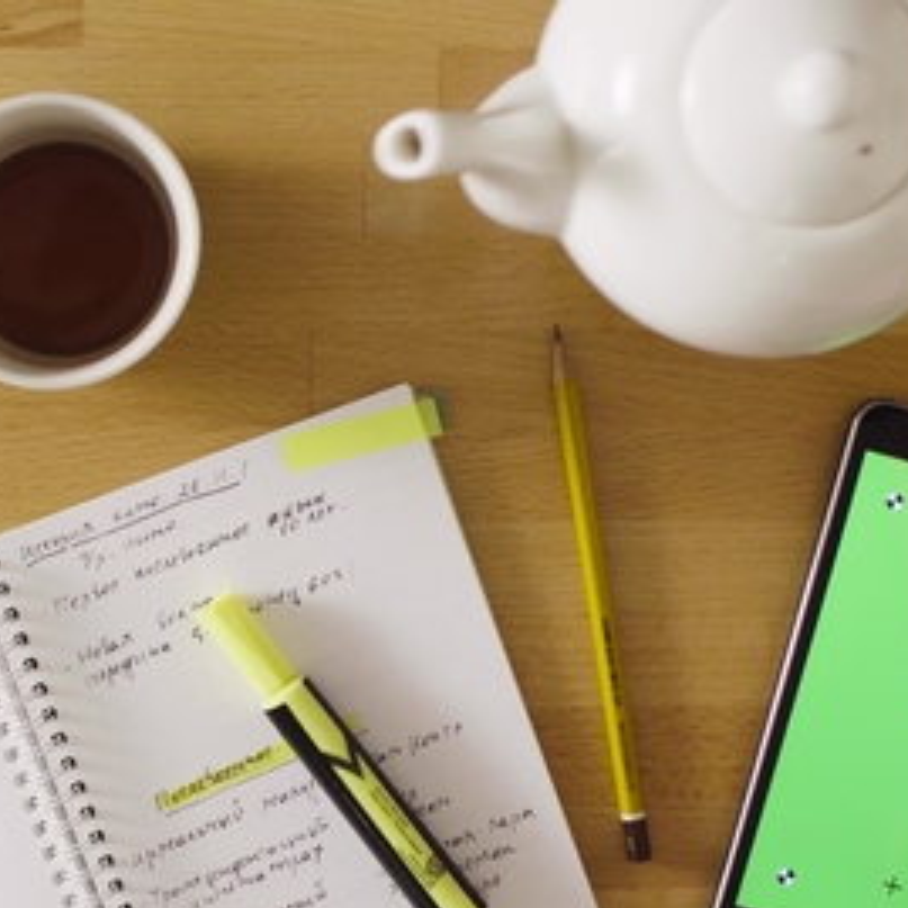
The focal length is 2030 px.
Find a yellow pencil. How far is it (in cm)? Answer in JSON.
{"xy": [599, 599], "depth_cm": 65.2}
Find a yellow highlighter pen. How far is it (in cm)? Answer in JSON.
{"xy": [345, 771], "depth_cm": 65.2}
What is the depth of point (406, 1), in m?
0.636
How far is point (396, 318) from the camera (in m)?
0.648
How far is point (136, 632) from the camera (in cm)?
66.3
